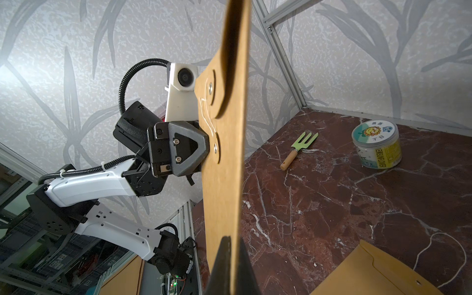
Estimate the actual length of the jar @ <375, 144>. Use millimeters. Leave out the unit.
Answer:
112
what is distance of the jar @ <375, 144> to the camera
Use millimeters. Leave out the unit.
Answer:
374
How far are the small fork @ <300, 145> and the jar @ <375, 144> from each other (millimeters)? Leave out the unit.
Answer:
260
